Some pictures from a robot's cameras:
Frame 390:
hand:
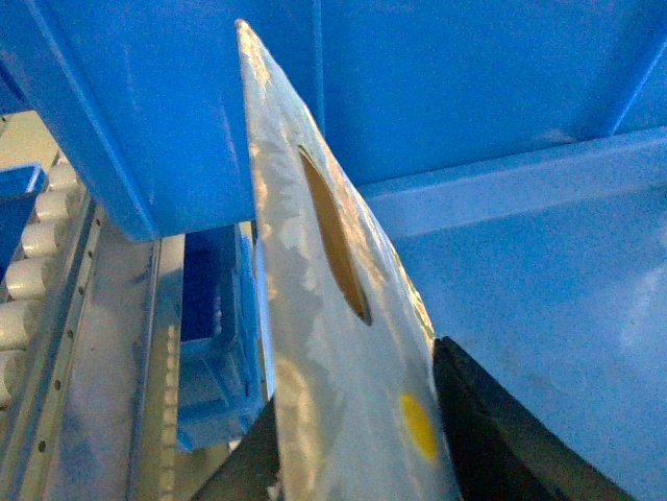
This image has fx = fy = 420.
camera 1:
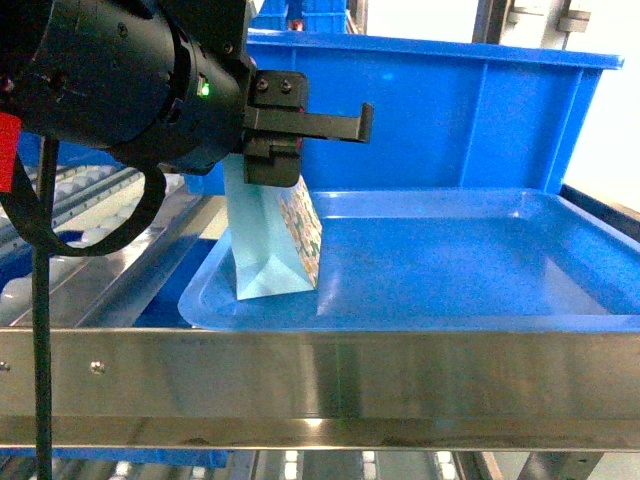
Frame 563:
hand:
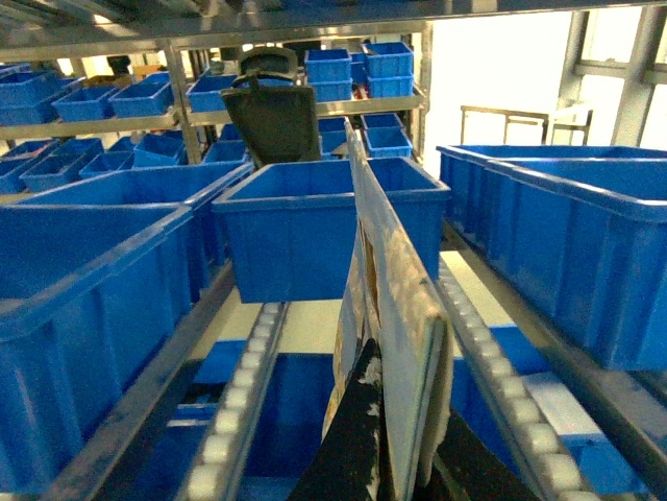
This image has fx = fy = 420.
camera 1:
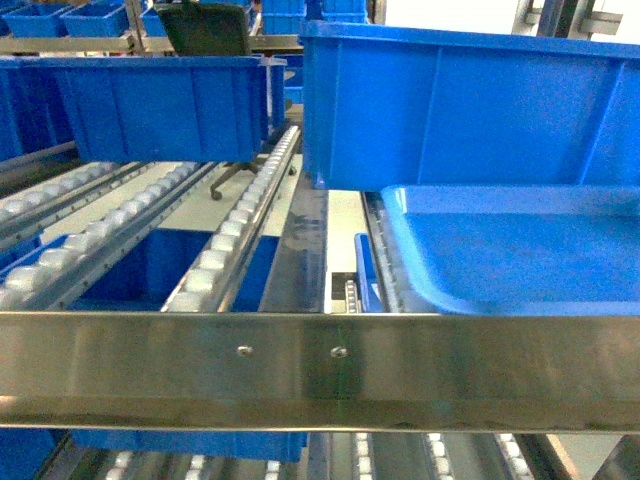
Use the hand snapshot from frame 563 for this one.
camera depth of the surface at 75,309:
0.359 m
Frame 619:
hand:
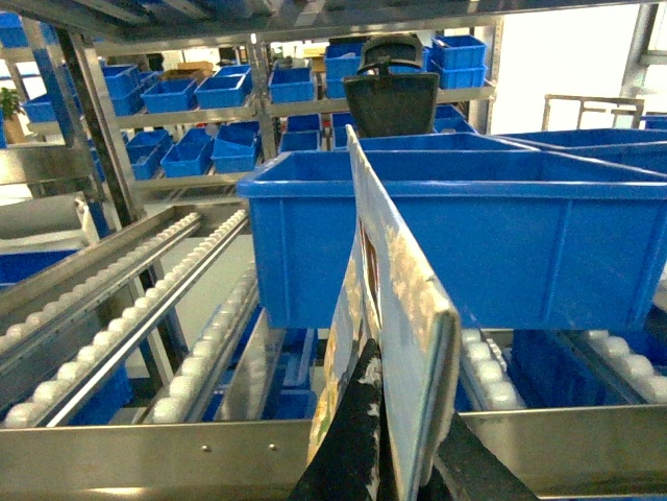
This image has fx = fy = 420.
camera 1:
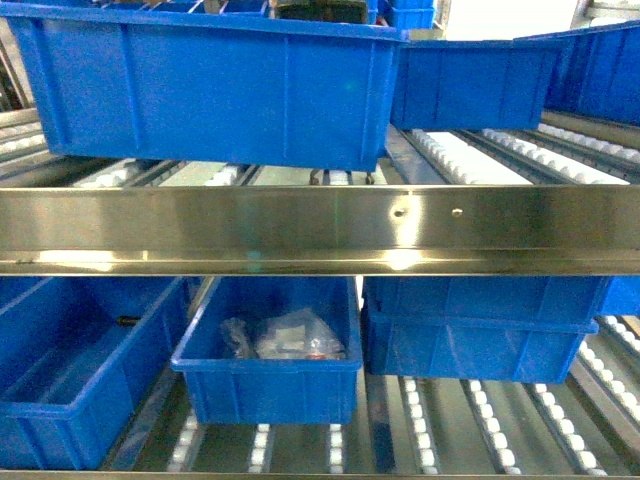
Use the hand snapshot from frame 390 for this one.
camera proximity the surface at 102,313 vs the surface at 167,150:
the surface at 167,150
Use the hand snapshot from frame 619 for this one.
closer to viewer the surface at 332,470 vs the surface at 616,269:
the surface at 332,470
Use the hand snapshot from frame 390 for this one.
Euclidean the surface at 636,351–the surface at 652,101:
0.155 m
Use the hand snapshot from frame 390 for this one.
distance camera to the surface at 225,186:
0.230 m
